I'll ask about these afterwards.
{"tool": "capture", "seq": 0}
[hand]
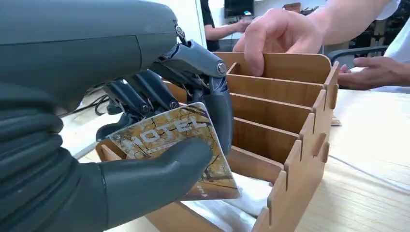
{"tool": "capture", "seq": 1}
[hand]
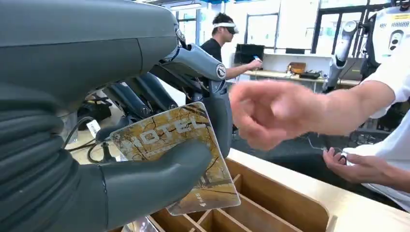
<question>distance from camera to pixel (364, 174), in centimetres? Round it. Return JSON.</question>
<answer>{"value_cm": 51}</answer>
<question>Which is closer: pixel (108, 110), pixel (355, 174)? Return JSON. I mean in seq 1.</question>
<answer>{"value": "pixel (355, 174)"}</answer>
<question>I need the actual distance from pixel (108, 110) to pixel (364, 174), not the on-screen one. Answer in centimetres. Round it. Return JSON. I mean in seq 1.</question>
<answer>{"value_cm": 85}</answer>
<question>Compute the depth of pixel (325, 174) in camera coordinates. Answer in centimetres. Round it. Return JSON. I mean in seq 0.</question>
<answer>{"value_cm": 25}</answer>
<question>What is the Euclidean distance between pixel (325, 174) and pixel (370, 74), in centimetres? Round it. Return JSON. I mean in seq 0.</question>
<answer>{"value_cm": 40}</answer>
